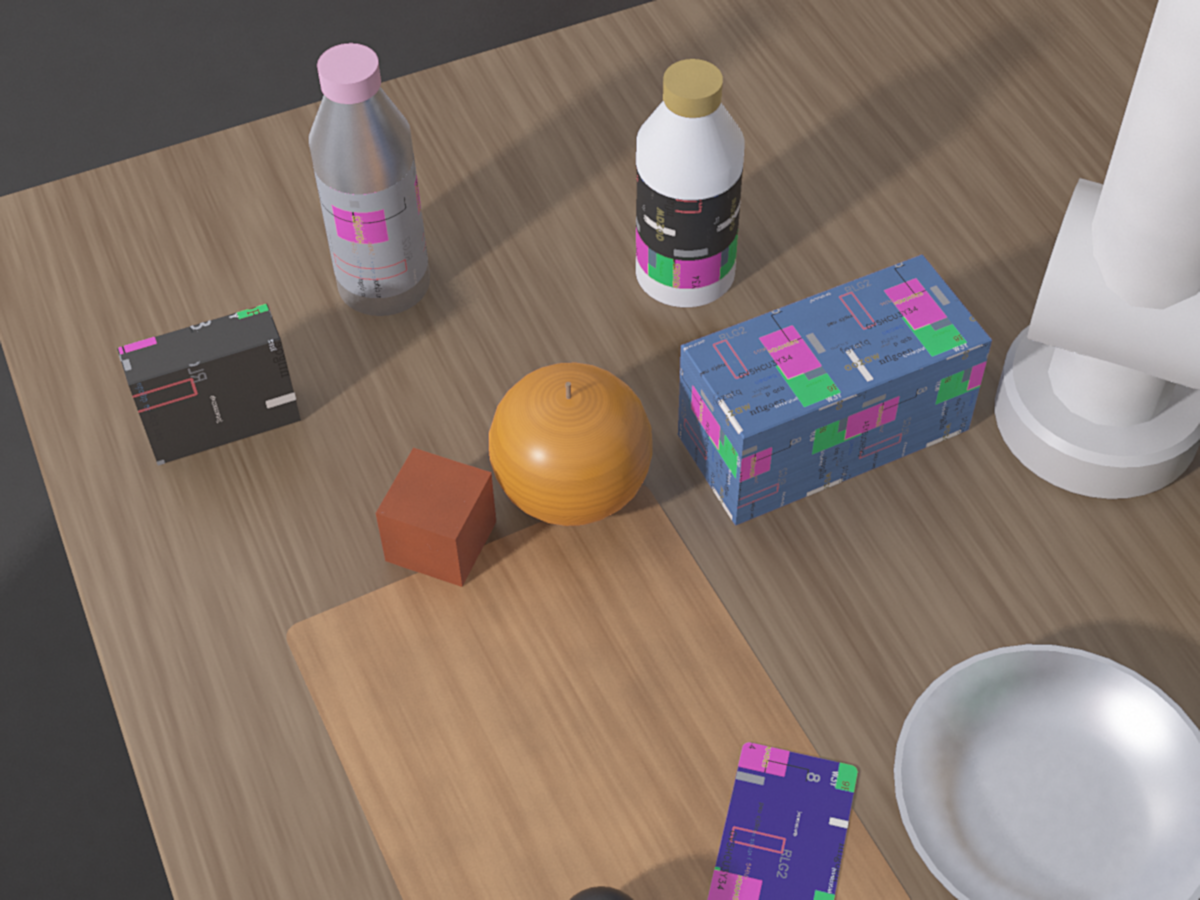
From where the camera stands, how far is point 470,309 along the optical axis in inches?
38.25

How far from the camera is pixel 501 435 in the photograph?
0.84 meters

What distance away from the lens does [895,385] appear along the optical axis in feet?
2.78

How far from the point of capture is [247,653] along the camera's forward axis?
33.07 inches

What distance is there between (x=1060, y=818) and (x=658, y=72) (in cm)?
53.8

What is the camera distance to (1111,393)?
0.85m

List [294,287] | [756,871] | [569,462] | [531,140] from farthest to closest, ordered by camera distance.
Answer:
[531,140], [294,287], [569,462], [756,871]

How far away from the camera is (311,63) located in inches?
80.19

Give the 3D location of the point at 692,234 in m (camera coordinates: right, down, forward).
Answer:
(0.050, -0.115, 0.924)

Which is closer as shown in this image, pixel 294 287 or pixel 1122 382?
pixel 1122 382

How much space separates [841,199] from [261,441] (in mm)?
368

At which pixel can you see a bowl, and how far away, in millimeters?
(1051,780), 790 millimeters

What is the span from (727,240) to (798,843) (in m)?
0.34

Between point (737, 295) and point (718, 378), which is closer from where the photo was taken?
point (718, 378)

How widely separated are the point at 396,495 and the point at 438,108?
0.33m

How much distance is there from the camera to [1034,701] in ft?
2.64

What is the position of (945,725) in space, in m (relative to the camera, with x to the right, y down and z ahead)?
(0.159, 0.127, 0.794)

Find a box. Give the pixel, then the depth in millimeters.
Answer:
[829, 387], 839 millimeters

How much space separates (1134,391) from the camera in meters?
0.85
